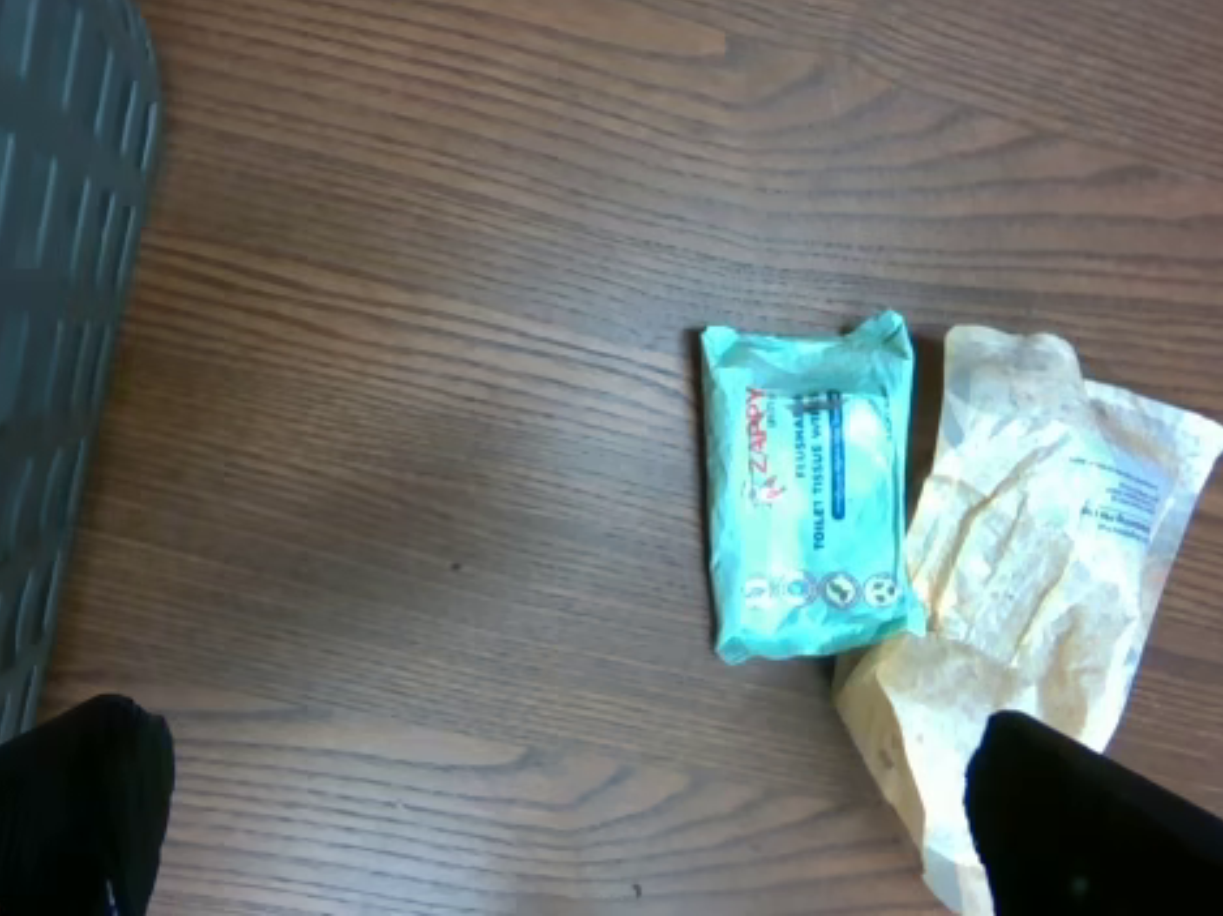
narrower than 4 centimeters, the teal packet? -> nope
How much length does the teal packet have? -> approximately 12.0 centimeters
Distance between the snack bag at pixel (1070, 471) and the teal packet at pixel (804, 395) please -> approximately 9.7 centimeters
